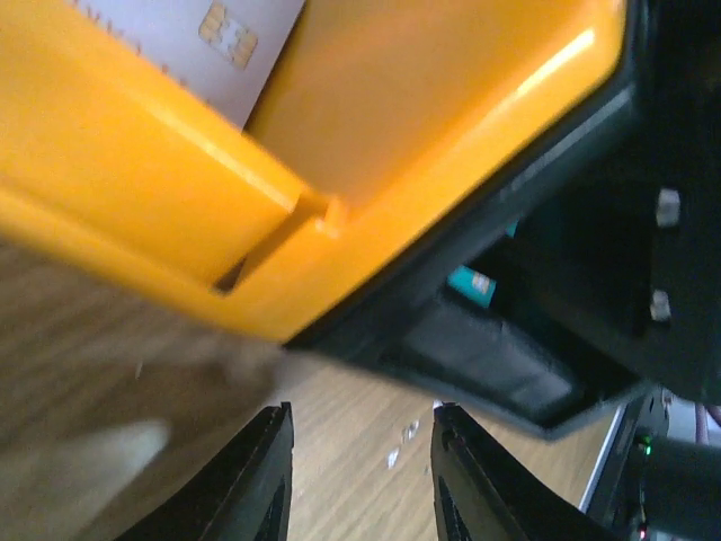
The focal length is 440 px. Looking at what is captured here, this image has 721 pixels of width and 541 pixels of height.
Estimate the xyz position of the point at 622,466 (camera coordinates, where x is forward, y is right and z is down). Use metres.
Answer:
(0.290, 0.175, 0.127)

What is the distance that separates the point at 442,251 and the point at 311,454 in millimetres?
75

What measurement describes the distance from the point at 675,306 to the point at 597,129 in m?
0.04

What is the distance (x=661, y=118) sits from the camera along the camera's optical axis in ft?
0.20

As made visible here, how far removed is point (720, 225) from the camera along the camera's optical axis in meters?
0.06

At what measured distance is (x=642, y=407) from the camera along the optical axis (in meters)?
0.33

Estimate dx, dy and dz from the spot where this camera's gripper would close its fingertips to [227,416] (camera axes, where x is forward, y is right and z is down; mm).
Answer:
(6, -31, -2)

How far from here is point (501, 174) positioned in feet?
0.21

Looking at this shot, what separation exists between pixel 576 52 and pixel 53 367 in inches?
3.77

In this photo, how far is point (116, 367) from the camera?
0.09m

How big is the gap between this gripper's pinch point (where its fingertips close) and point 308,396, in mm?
27

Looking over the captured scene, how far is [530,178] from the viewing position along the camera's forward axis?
6.5 centimetres

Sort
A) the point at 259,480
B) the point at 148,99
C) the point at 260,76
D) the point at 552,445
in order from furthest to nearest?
the point at 552,445
the point at 260,76
the point at 259,480
the point at 148,99

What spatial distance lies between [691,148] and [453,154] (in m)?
0.03

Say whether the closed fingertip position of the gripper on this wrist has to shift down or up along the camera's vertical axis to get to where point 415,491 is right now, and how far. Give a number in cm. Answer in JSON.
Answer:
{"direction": "down", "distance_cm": 4.0}

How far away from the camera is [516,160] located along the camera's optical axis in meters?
0.06

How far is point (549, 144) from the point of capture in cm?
6.2

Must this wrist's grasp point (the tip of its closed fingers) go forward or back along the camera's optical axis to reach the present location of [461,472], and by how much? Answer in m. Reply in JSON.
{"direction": "back", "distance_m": 0.021}

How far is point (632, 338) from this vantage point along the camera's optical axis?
87 mm

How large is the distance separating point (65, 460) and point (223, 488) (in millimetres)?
39

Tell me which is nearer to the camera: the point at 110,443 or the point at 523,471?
the point at 523,471

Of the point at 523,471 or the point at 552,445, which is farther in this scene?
the point at 552,445

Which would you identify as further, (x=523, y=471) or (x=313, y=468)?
(x=313, y=468)

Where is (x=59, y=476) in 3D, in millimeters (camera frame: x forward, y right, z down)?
(78, -54, 36)

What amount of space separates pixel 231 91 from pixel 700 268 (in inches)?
3.76

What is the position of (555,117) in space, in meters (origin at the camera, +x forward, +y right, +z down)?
(0.061, 0.027, -0.022)

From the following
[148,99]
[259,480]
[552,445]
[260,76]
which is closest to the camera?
[148,99]
